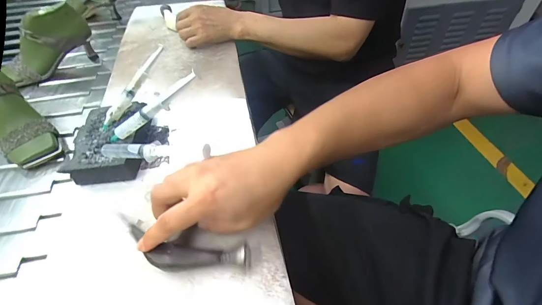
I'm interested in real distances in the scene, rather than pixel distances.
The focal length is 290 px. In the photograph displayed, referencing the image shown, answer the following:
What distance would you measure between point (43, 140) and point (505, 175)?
1649 mm

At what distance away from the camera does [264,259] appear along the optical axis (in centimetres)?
30.3

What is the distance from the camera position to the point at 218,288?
28.7cm

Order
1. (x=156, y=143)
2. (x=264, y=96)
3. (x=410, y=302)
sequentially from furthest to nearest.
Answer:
(x=264, y=96) → (x=410, y=302) → (x=156, y=143)

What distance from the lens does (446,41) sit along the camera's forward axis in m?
1.32

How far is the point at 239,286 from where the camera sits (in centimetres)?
28.7

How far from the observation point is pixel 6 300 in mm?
334

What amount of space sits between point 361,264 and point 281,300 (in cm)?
25.0

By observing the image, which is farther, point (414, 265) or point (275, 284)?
point (414, 265)

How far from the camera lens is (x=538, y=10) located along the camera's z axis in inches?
51.48

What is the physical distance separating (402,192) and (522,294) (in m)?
1.14

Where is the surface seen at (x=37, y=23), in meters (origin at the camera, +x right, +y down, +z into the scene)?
(-0.496, -0.273, 0.605)

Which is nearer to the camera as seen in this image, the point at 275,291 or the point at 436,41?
the point at 275,291

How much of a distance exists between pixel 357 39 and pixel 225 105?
1.061ft

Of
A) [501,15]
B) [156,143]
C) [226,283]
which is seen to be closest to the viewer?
[226,283]

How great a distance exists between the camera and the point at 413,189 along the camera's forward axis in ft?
4.44

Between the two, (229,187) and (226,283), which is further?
(226,283)

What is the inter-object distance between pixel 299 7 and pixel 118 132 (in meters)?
0.60

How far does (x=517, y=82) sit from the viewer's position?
26.2 cm

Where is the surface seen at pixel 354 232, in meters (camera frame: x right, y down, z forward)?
(0.145, 0.139, 0.495)

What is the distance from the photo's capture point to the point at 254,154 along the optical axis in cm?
28.8

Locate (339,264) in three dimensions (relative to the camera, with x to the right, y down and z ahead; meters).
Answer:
(0.116, 0.191, 0.487)

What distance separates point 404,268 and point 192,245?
344 millimetres
